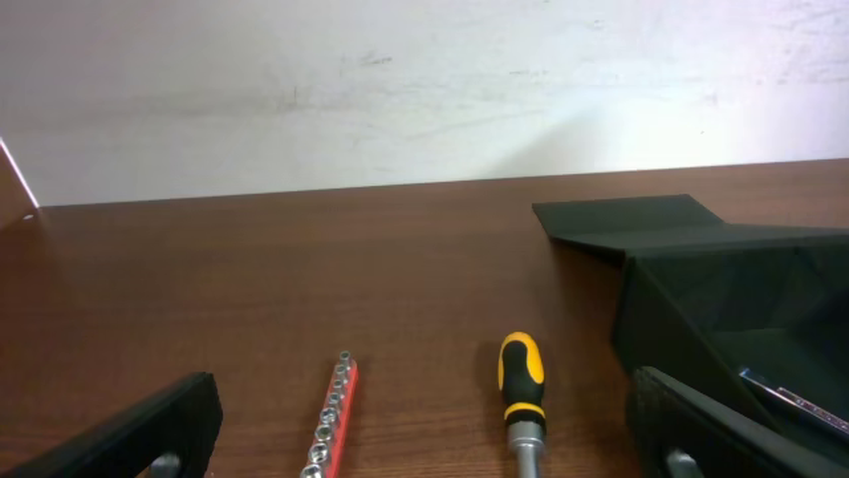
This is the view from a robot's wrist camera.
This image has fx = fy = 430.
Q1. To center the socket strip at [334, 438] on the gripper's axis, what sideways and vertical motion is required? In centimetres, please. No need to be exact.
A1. Left: 5 cm; down: 15 cm.

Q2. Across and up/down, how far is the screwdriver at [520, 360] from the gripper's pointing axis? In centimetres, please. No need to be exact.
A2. Right: 6 cm; down: 13 cm.

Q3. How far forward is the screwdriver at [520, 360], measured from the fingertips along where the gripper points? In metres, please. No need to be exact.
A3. 0.15 m.

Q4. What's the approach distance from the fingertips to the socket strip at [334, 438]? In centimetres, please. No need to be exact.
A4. 11 cm.

